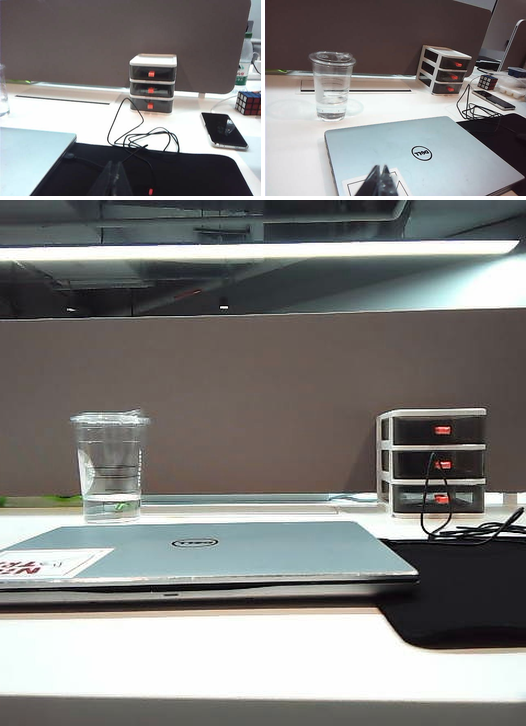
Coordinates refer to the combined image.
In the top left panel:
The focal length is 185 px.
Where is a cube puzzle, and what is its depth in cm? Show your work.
Pixel: (249, 103)
Edges: (247, 115), (248, 91)
Apparent size = sqrt((248 - 247)^2 + (115 - 91)^2) = 24 px
Real size ≈ 7.2 cm
Distance from the camera = focal length * real size / apparent size = 185 * 7.2 / 24 = 55.5 cm
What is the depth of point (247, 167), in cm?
35.8
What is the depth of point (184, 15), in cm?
59.8
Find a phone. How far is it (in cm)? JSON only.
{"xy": [224, 129], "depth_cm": 47.2}
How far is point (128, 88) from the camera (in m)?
0.739
